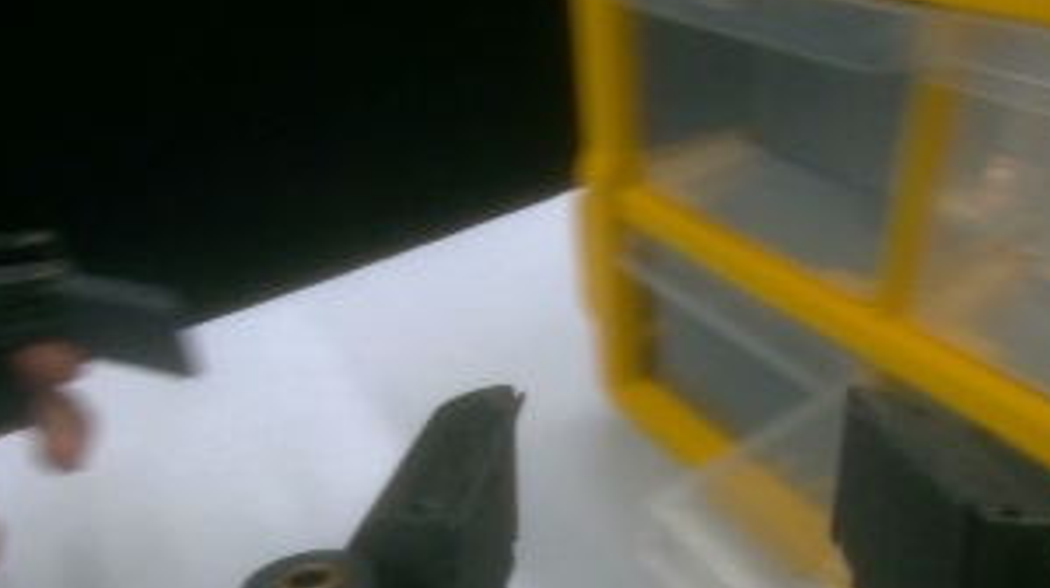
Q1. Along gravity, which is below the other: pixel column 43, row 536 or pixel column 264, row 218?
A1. pixel column 43, row 536

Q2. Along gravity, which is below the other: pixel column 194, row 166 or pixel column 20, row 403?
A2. pixel column 194, row 166

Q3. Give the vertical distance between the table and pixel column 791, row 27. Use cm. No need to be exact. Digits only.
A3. 19

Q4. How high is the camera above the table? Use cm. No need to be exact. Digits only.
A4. 25

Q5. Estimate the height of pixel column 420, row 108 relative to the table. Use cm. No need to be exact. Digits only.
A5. 8

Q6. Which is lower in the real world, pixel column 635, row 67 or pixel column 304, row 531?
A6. pixel column 304, row 531

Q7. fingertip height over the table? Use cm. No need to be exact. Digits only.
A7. 17

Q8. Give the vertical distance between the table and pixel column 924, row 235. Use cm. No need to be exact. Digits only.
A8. 15

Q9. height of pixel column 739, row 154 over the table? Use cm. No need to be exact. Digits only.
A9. 15

